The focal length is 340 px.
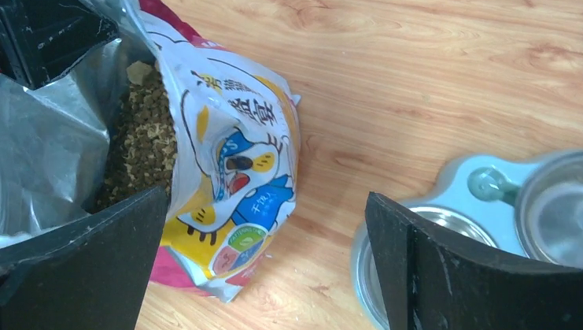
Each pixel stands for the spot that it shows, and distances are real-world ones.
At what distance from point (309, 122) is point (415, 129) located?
133 mm

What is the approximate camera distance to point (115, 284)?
10.2 cm

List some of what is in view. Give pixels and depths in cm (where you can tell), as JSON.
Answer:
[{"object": "bag", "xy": [239, 165]}, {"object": "bowl", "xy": [569, 205], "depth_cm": 34.4}]

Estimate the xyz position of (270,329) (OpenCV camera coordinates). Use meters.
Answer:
(-0.026, 0.197, 0.407)

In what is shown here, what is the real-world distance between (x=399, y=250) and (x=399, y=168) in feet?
1.04

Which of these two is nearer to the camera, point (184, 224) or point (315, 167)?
point (184, 224)

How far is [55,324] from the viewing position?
2.94 inches

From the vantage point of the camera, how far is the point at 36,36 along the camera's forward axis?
186mm

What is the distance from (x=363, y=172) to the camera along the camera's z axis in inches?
16.52

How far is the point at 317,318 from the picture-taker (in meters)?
0.40

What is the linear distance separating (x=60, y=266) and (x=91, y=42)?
0.20 metres

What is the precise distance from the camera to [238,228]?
10.82 inches

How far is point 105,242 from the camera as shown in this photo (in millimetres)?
97

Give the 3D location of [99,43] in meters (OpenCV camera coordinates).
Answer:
(-0.136, -0.086, 0.230)

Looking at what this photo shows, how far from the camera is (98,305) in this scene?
0.09 m

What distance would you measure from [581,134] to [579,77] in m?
0.07

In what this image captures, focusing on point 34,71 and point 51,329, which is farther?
point 34,71

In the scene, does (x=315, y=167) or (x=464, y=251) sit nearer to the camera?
(x=464, y=251)
